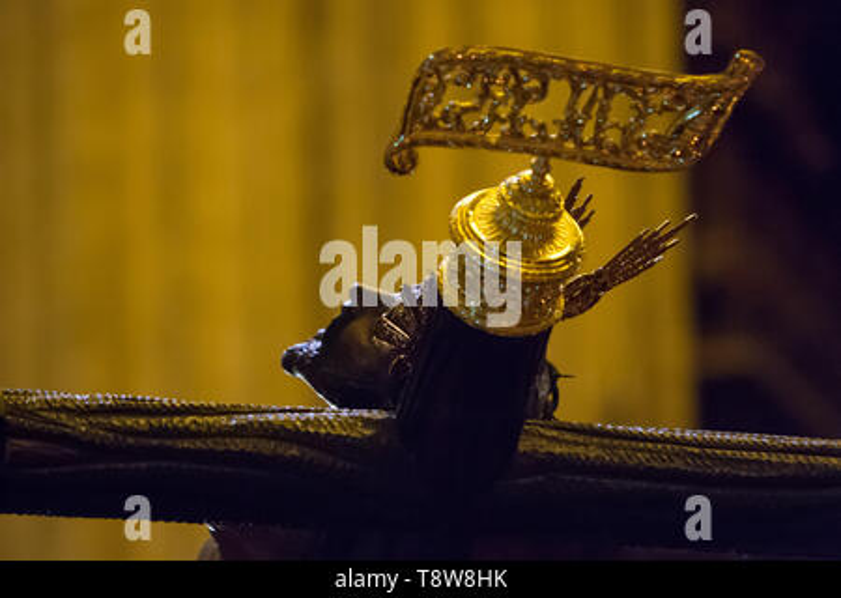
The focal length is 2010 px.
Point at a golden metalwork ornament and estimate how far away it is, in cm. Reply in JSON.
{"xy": [580, 103], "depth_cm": 221.4}
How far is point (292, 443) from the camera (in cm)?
221.4
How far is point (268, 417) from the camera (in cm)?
222.8
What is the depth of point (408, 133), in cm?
207.7
